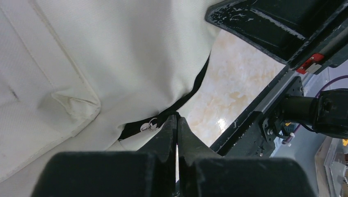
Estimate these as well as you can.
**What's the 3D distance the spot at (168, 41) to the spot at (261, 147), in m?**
0.337 m.

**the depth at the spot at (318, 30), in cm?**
12.4 cm.

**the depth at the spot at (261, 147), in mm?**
383 mm.

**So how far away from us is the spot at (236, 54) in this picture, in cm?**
31.5 cm.

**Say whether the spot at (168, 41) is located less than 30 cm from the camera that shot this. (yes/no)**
Yes.

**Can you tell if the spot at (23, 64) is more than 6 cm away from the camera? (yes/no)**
Yes.

